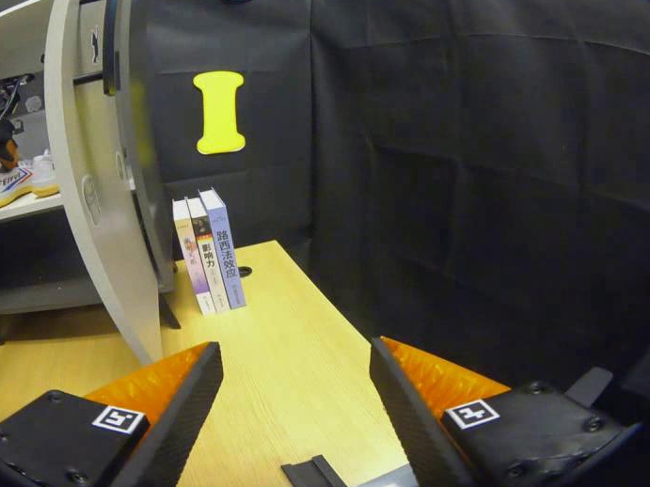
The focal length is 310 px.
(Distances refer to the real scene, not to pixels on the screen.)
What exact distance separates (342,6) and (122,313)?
106.5 cm

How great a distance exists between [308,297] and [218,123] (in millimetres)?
627

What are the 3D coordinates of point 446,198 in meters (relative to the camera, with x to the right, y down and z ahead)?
(0.315, -0.122, 0.720)

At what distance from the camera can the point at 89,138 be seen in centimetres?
20.0

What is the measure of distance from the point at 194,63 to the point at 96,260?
0.796 m

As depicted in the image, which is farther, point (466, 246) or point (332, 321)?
point (466, 246)

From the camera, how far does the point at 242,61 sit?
74.6 cm

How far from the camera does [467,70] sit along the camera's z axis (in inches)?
20.63

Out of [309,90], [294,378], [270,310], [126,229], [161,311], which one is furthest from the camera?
[309,90]

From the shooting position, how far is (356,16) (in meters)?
0.656

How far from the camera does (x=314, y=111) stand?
951 millimetres

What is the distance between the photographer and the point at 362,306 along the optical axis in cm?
109.1

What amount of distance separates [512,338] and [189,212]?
87.6 centimetres

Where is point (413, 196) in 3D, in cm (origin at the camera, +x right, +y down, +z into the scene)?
(24.6, -14.0, 79.3)

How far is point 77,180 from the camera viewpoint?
167 mm

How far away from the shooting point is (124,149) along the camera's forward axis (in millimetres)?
358

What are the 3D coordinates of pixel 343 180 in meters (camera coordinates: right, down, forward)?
(0.064, -0.231, 0.965)

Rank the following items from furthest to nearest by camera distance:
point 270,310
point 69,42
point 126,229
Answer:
point 270,310 → point 126,229 → point 69,42

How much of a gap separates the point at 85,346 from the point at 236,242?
0.648m

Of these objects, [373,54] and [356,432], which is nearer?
[356,432]

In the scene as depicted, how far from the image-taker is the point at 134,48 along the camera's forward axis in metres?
0.334

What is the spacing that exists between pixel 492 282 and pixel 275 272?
1.854 feet

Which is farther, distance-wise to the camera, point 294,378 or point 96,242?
point 294,378
